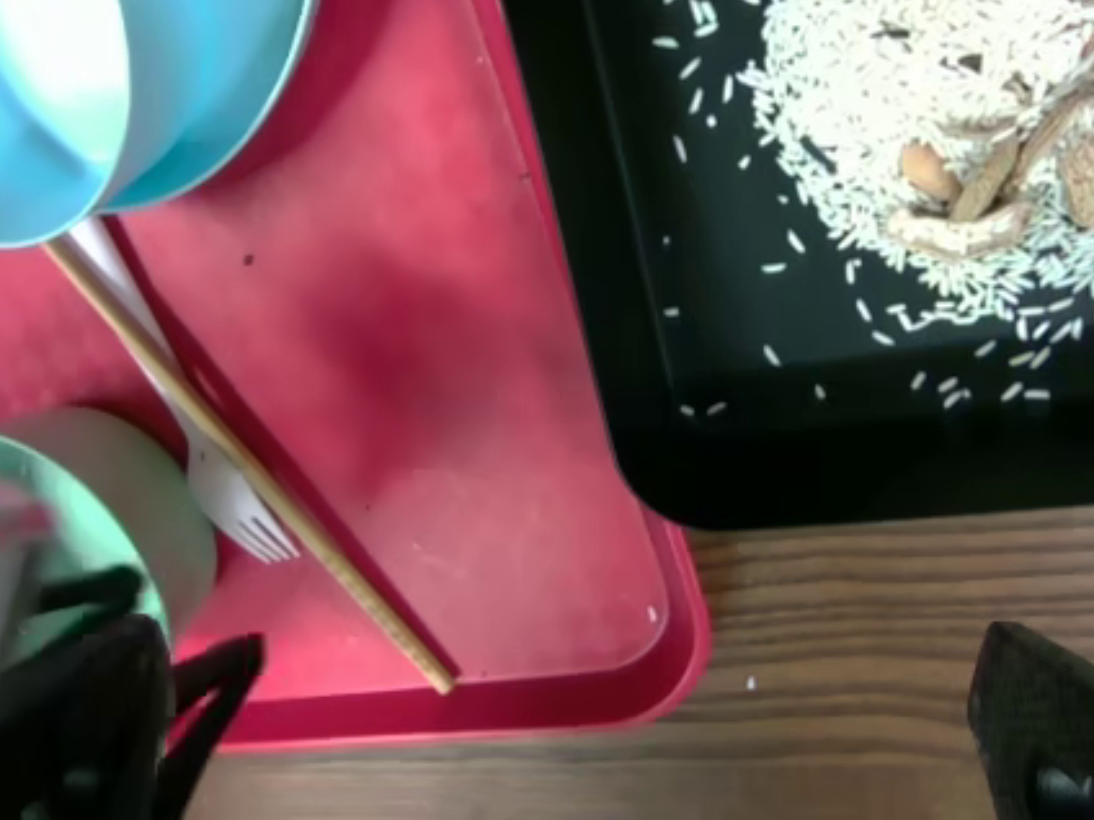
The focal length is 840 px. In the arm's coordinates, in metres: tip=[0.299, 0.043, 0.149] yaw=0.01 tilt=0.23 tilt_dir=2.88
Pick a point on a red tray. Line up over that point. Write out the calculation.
Red tray: pixel (352, 277)
Spot straight below the gripper: (696, 283)
Gap right in the picture ≈ -0.108 m
Gap up in the picture ≈ -0.006 m
Picture right, in the arm's axes = (cos(yaw), sin(yaw)) = (cos(0.01), sin(0.01)) = (1.000, 0.010)
Picture up, in the arm's axes = (-sin(yaw), cos(yaw)) = (-0.010, 1.000)
Move = gap right × picture right + gap up × picture up = -0.108 × (1.000, 0.010) + (-0.006) × (-0.010, 1.000) = (-0.108, -0.007) m
Goal = tip + move = (0.299, 0.043) + (-0.108, -0.007) = (0.191, 0.036) m
Length of the move = √((-0.108)² + (-0.007)²) = 0.108 m
Already lined up (within 0.02 m)? 0.108 ≥ 0.02, so no
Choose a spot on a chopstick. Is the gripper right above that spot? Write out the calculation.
Chopstick: pixel (295, 514)
Spot straight below the gripper: (696, 283)
Gap right in the picture ≈ -0.137 m
Gap up in the picture ≈ -0.095 m
Picture right, in the arm's axes = (cos(yaw), sin(yaw)) = (cos(0.01), sin(0.01)) = (1.000, 0.010)
Picture up, in the arm's axes = (-sin(yaw), cos(yaw)) = (-0.010, 1.000)
Move = gap right × picture right + gap up × picture up = -0.137 × (1.000, 0.010) + (-0.095) × (-0.010, 1.000) = (-0.136, -0.096) m
Goal = tip + move = (0.299, 0.043) + (-0.136, -0.096) = (0.163, -0.053) m
Length of the move = √((-0.136)² + (-0.096)²) = 0.166 m
Lined up (within 0.02 m)? 0.166 ≥ 0.02, so no
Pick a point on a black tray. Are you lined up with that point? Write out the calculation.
Black tray: pixel (863, 455)
Spot straight below the gripper: (696, 283)
Gap right in the picture ≈ 0.050 m
Gap up in the picture ≈ -0.042 m
Picture right, in the arm's axes = (cos(yaw), sin(yaw)) = (cos(0.01), sin(0.01)) = (1.000, 0.010)
Picture up, in the arm's axes = (-sin(yaw), cos(yaw)) = (-0.010, 1.000)
Move = gap right × picture right + gap up × picture up = 0.050 × (1.000, 0.010) + (-0.042) × (-0.010, 1.000) = (0.050, -0.042) m
Goal = tip + move = (0.299, 0.043) + (0.050, -0.042) = (0.349, 0.001) m
Length of the move = √(0.050² + (-0.042)²) = 0.065 m
Lined up (within 0.02 m)? 0.065 ≥ 0.02, so no
